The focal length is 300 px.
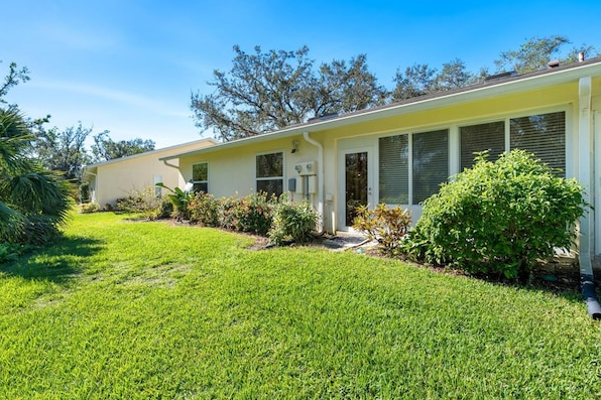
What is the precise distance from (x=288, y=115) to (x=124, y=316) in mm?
20479

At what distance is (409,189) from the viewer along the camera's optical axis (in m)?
6.11

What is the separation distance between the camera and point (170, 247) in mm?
5905

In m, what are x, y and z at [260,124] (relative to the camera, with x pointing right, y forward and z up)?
(-3.02, 22.41, 5.79)

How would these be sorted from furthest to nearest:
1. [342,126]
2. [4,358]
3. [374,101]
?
[374,101]
[342,126]
[4,358]

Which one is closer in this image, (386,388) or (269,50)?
(386,388)

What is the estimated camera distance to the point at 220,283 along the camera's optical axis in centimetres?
386

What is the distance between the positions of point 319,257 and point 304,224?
1.44 metres

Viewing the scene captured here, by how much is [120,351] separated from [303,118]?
20.8m

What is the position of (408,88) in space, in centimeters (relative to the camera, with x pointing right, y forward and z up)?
(731, 1990, 757)

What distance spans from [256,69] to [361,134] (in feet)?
57.6

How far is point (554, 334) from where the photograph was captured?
8.38 feet

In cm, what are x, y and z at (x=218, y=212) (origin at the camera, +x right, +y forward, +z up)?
(-242, 872, -34)

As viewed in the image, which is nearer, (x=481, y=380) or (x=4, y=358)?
(x=481, y=380)

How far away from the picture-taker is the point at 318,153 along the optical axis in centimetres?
747

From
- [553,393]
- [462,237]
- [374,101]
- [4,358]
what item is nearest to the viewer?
[553,393]

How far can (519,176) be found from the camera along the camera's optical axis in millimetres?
3780

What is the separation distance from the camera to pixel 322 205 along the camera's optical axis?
7.23 metres

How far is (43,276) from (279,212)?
3.95 meters

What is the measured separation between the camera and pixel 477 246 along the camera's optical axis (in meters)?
3.85

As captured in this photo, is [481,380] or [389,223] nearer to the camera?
[481,380]

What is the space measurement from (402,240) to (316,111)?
18112mm

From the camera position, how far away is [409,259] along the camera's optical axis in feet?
15.4
